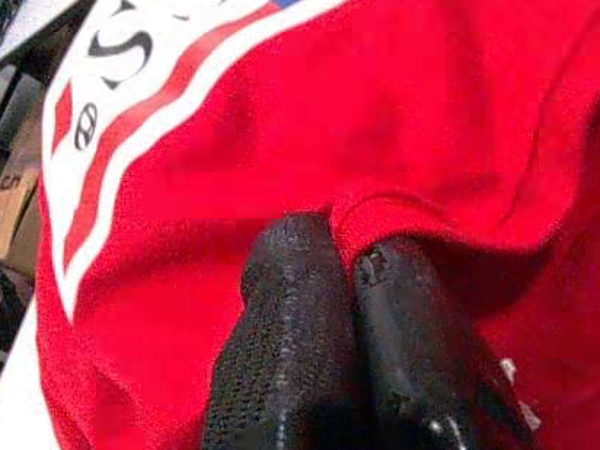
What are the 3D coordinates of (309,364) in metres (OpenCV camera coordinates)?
(0.001, 0.014, 0.062)

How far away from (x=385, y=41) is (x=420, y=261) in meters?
0.06

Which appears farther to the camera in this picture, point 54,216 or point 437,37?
point 54,216

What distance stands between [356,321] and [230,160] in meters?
0.06

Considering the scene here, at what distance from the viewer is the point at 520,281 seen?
0.11 m

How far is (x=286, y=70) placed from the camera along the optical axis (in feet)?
0.41

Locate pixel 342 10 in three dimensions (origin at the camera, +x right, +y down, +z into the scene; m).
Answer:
(0.009, -0.045, 0.123)

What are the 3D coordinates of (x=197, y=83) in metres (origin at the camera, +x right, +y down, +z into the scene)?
(-0.023, -0.031, 0.131)

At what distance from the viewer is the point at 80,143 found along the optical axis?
15.8 cm

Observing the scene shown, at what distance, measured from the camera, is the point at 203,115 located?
12.5 centimetres

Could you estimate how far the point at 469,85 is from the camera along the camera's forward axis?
11.9 cm

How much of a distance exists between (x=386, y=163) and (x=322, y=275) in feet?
0.17

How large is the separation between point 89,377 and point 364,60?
94 mm

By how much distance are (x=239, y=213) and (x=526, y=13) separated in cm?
7.1

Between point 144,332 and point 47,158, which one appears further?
point 47,158

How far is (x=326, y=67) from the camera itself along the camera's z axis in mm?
124

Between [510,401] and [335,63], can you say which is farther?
[335,63]

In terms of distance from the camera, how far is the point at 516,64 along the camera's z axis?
0.388 ft

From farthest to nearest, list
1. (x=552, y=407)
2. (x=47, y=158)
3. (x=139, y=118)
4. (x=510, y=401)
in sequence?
(x=47, y=158) > (x=139, y=118) > (x=552, y=407) > (x=510, y=401)

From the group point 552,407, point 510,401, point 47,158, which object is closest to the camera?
point 510,401

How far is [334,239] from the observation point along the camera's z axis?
8.8cm

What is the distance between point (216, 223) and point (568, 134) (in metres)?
0.07

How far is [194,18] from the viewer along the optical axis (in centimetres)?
15.1
